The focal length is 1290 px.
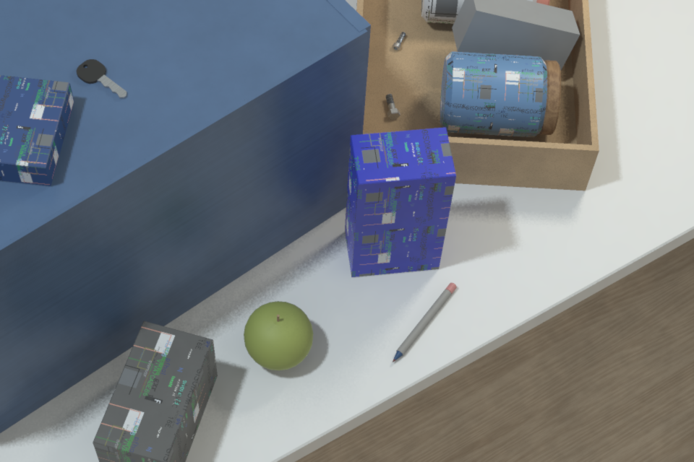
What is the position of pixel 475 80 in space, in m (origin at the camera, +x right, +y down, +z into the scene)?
(0.136, -0.160, 1.373)

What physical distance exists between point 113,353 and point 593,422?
1009 millimetres

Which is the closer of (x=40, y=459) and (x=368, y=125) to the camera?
(x=40, y=459)

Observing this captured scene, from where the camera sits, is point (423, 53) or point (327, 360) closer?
point (327, 360)

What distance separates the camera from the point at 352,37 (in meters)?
1.153

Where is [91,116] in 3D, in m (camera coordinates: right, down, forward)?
(-0.217, -0.097, 1.096)

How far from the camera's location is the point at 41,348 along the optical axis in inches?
46.25

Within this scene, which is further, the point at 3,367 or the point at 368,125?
the point at 368,125

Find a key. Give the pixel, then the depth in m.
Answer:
(97, 75), 1.116 m

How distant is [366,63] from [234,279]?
0.915 feet

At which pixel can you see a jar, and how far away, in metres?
[499,94], 1.372 metres

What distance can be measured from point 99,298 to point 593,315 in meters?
1.163

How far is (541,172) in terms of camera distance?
1.383 meters

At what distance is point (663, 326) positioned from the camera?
214.4 centimetres

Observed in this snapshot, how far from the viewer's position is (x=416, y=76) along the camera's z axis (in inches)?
58.34

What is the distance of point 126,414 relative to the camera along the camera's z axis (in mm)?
1166

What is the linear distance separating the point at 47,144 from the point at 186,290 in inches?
11.09

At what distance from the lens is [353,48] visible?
1161 mm

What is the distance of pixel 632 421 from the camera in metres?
2.051
